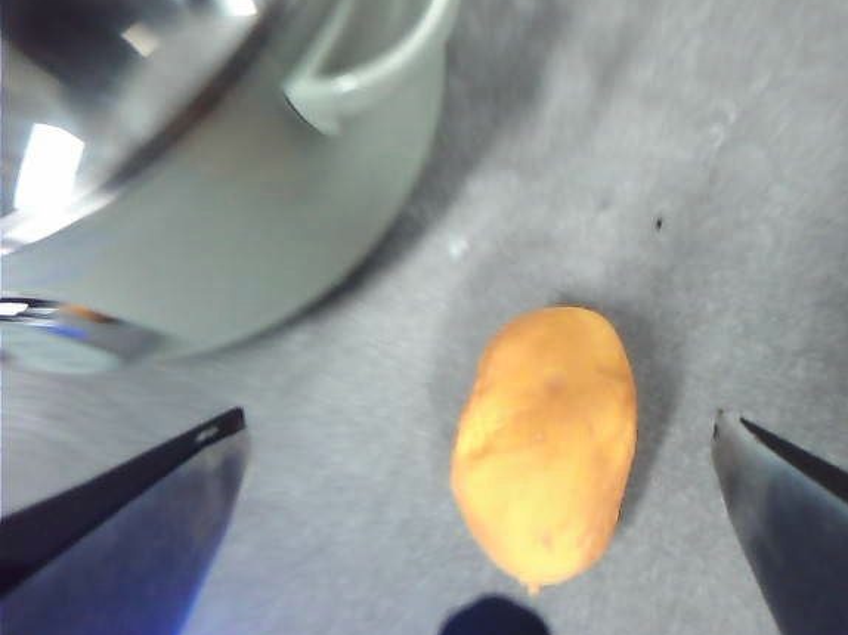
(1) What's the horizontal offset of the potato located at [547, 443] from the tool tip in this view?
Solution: 20 millimeters right
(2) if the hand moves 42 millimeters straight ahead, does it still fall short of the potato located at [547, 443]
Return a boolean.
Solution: true
